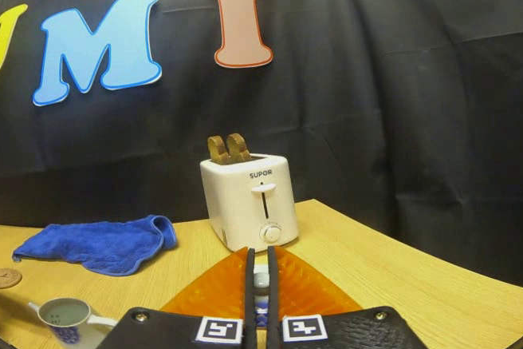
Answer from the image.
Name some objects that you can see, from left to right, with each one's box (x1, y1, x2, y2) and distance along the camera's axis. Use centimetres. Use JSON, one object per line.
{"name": "blue cloth", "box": [12, 215, 178, 276], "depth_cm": 38.0}
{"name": "white toaster", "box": [200, 153, 298, 252], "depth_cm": 37.3}

